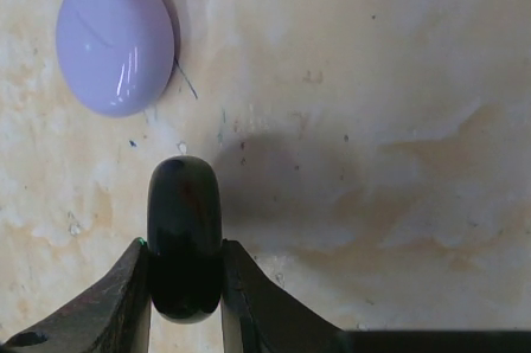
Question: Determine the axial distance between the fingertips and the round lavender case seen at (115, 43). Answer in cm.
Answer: 4.8 centimetres

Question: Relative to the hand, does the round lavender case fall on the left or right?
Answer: left

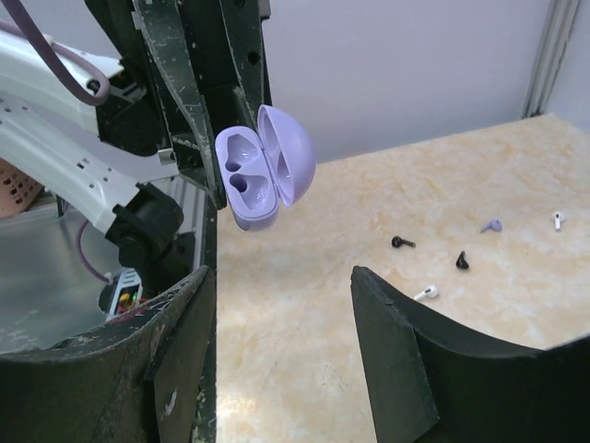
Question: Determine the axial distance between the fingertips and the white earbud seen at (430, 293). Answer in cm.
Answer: 13.9 centimetres

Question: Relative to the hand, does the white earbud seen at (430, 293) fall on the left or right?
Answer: right

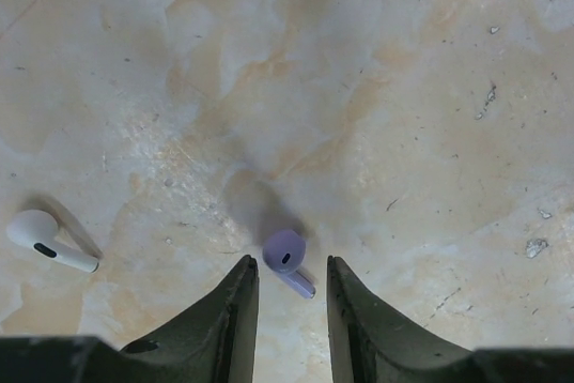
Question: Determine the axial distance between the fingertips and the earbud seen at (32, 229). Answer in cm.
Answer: 0.5 centimetres

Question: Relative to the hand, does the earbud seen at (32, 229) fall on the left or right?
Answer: left

